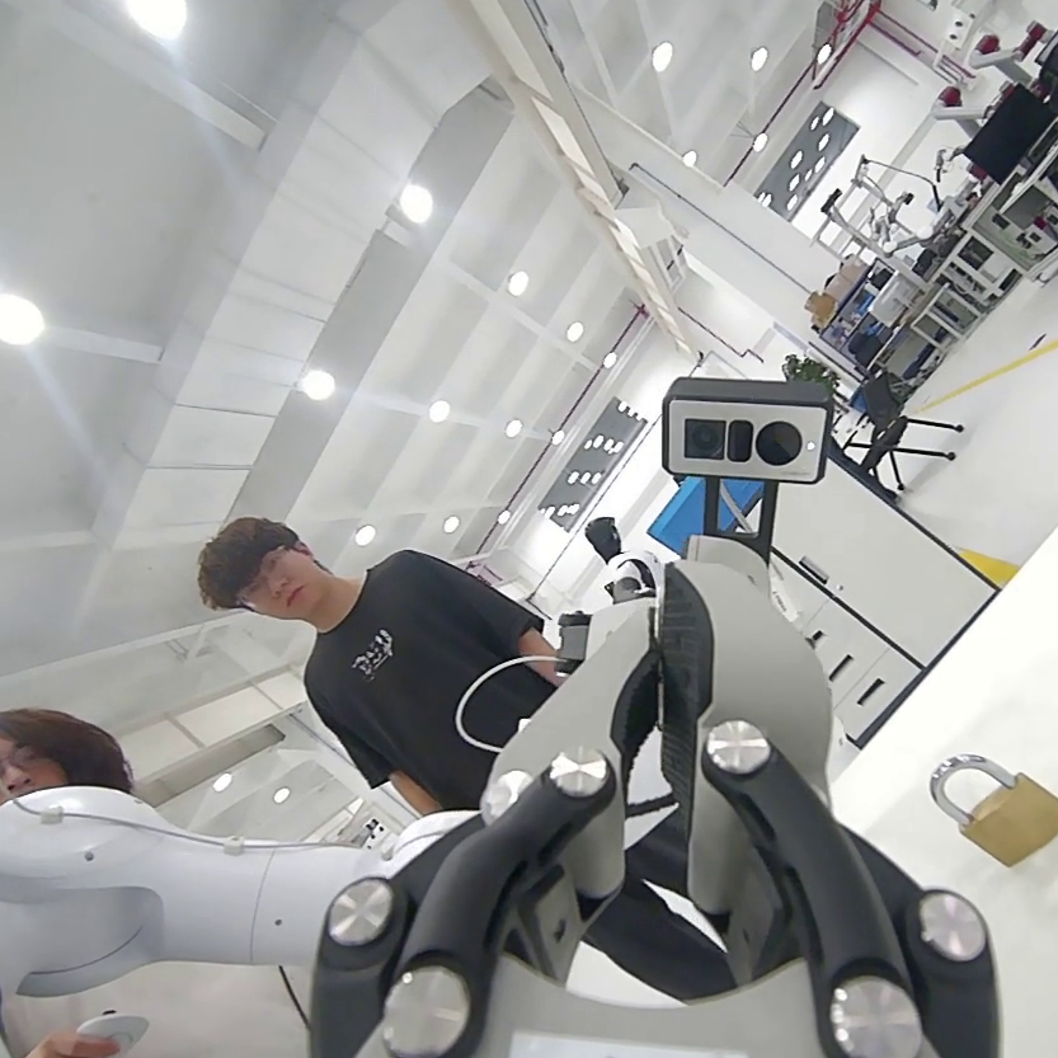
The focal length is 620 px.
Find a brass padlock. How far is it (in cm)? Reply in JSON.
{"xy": [1017, 818], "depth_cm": 29.7}
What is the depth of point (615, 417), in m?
5.994
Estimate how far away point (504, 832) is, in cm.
7.9
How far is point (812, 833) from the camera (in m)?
0.077
